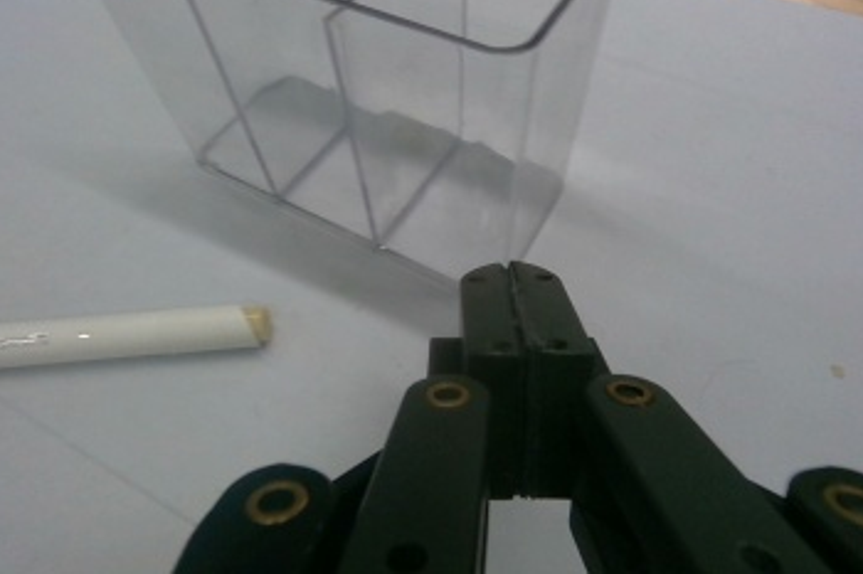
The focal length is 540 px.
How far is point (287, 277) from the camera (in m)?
0.17
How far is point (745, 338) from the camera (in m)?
0.16
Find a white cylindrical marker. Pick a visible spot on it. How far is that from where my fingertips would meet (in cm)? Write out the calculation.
Where the fingertips would meet: at (500, 308), depth ≈ 11.2 cm
White cylindrical marker: at (205, 328), depth ≈ 14.9 cm
Forward = object depth − fingertip depth = 14.9 − 11.2 = 3.7 cm
Right of the fingertips ≈ -7.9 cm
Down from the fingertips ≈ 0.8 cm
Total distance = √(forward² + right² + down²) = √(3.7² + (-7.9)² + 0.8²) = 8.8 cm
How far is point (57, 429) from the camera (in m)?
0.14
